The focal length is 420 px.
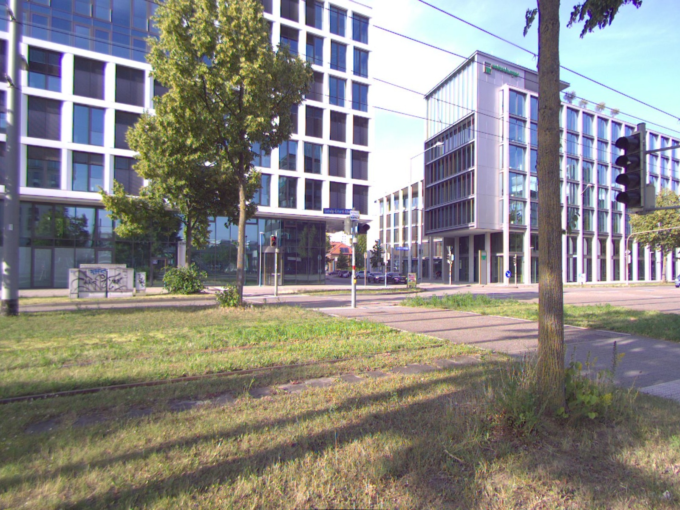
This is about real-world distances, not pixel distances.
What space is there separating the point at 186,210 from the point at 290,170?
17621mm

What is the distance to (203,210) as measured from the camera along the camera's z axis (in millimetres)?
24001

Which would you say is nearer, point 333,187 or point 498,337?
point 498,337

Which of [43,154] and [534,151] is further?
[43,154]

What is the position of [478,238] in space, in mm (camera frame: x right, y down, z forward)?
(20598, -2400, 61771)

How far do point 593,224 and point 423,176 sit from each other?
26405 millimetres

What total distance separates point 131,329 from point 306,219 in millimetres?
34453

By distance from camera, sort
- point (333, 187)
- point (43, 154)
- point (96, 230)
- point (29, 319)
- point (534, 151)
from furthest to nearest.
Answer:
point (333, 187), point (96, 230), point (43, 154), point (29, 319), point (534, 151)

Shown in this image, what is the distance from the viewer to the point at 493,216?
53.7 meters

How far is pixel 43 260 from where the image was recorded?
1264 inches

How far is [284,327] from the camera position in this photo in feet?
27.6

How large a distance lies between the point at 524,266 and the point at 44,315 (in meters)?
55.0

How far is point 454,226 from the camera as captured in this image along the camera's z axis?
57.1m

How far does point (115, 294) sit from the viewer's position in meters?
19.2

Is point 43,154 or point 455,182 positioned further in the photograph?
point 455,182

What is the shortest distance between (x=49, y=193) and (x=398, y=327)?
31.8m

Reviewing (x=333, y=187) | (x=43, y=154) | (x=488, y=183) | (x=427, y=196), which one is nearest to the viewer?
(x=43, y=154)

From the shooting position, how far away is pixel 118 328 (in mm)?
8505

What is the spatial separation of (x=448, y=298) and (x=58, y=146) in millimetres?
30478

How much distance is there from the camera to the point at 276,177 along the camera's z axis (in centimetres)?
3877

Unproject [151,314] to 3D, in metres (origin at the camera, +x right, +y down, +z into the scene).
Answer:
(-4.87, 1.49, 10.87)

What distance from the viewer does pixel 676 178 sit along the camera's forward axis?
75.5 m

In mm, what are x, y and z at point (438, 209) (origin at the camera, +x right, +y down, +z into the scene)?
(14557, -6377, 61530)
